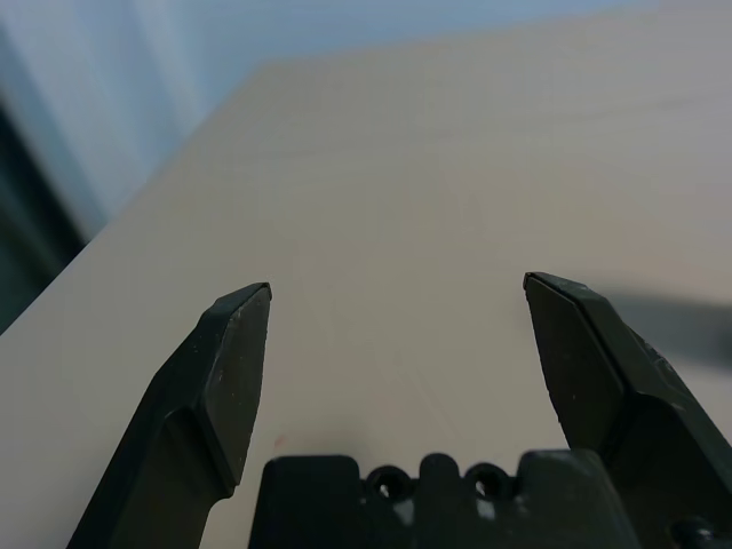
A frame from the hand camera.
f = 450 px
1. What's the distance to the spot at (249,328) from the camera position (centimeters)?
10.7 centimeters.
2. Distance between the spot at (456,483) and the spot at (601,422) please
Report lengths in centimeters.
3.9 centimeters.
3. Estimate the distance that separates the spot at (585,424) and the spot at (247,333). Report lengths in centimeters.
7.5 centimeters.
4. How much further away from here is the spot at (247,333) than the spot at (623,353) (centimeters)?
2.2 centimeters.
